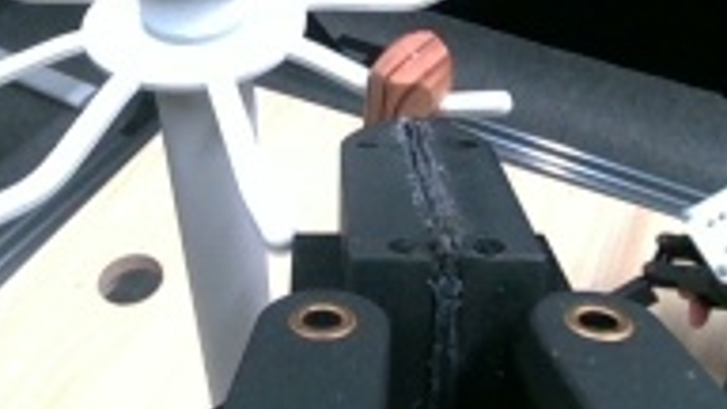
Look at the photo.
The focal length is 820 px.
the surface at 1,13 distance from lens	2.09 metres.
more remote of the surface at 172,221 and the surface at 54,107	The surface at 54,107.
the surface at 100,266 distance to camera	0.64 metres.
depth to the surface at 62,100	1.80 metres.
camera range to the surface at 588,145	1.64 metres.
the surface at 691,191 depth (from camera)	1.54 metres.
3D dist the surface at 54,107 to the surface at 172,221	1.28 metres.
